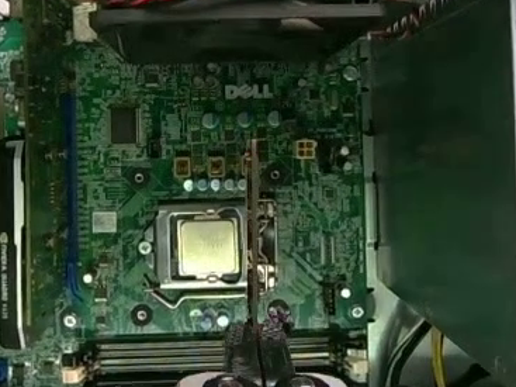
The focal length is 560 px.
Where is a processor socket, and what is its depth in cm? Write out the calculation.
Position in the image: (198, 235)
Opposite edges: (198, 203), (198, 289)
Apparent size = 289 - 203 = 86 px
Actual size ≈ 4.7 cm
Depth = focal length · actual size / apparent size = 560 · 4.7 / 86 = 30.6 cm
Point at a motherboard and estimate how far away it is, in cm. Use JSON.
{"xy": [89, 254], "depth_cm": 30.7}
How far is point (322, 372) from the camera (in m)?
0.30
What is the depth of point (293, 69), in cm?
31.3
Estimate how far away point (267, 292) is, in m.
0.31
